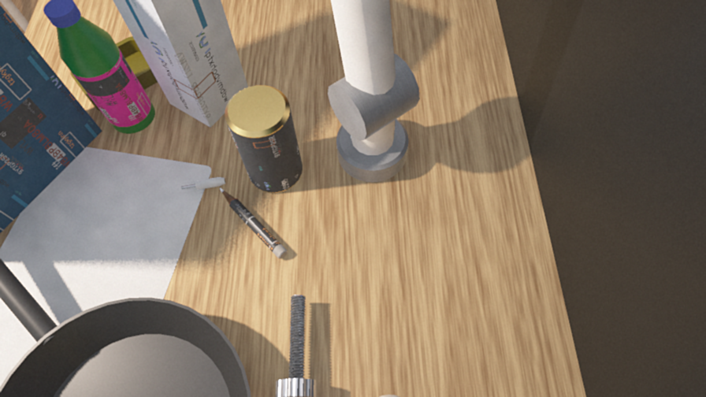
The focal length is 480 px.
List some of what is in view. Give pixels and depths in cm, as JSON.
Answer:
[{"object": "bottle", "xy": [100, 68], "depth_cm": 52.8}, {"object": "bolt", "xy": [296, 355], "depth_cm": 46.9}, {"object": "plug", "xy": [206, 183], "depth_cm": 57.7}, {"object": "marker", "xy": [255, 225], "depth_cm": 54.7}]

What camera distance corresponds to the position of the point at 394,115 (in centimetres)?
49.4

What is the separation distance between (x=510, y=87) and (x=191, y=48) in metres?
0.405

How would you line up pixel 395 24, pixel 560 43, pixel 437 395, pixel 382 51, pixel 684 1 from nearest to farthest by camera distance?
pixel 684 1 → pixel 382 51 → pixel 437 395 → pixel 560 43 → pixel 395 24

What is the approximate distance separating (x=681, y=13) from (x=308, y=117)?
0.417 meters

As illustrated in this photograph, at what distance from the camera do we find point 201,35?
53.0cm

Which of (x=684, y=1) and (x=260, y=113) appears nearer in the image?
(x=684, y=1)

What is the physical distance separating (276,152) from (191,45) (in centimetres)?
15.2

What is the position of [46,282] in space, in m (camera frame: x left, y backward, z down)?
(0.337, -0.534, 0.092)

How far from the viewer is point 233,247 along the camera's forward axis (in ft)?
1.801

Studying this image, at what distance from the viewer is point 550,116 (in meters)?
0.535

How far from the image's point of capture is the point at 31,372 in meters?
0.458

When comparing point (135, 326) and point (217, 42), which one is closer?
point (135, 326)

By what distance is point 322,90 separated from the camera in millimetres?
653

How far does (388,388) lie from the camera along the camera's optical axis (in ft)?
1.561

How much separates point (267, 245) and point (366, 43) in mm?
244

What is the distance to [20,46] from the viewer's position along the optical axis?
1.593 feet

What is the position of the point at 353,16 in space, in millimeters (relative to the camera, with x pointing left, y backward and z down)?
(0, -406, -152)
